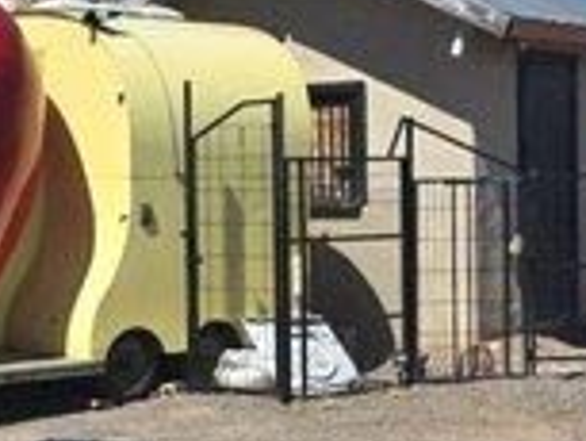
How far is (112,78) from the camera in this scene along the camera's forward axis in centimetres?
1254

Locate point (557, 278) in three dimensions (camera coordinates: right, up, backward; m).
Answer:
(2.13, -0.46, -16.44)

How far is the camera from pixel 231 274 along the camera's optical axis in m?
13.4

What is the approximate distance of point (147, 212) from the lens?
1259cm

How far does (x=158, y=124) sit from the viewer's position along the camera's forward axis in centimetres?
1269

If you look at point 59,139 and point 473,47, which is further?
point 473,47

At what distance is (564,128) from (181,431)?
6.41 meters

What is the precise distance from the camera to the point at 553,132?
650 inches

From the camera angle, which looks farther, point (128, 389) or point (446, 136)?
point (446, 136)

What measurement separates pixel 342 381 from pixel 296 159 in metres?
1.46

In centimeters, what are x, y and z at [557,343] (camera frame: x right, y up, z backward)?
(208, -97, -1603)

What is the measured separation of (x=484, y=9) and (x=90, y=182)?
12.1 feet

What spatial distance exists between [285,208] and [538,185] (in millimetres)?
4488

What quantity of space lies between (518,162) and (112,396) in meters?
4.70

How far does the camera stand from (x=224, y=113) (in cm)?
1330

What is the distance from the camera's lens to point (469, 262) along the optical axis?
50.9 ft

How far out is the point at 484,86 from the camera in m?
15.6

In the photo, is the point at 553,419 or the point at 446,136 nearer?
the point at 553,419

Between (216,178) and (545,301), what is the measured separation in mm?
4003

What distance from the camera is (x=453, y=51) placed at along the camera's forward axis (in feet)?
50.4

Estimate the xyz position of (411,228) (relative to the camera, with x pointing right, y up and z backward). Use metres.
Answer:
(0.75, -0.05, -12.85)
